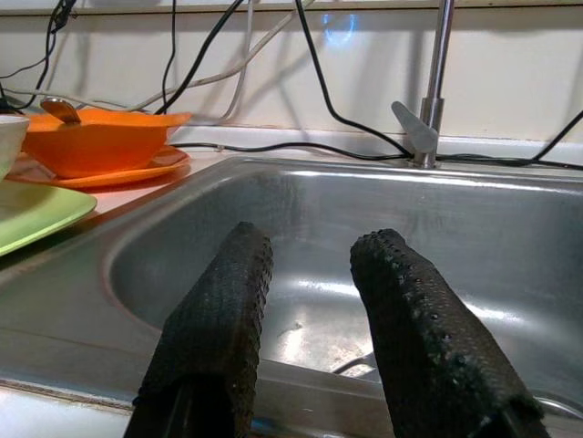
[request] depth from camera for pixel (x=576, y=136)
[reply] About 49.0 cm.
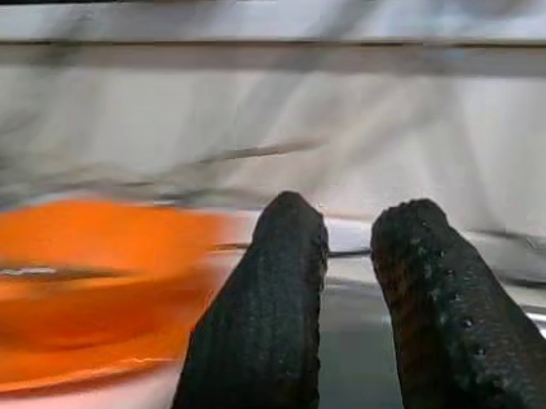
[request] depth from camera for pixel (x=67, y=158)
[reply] About 64.6 cm.
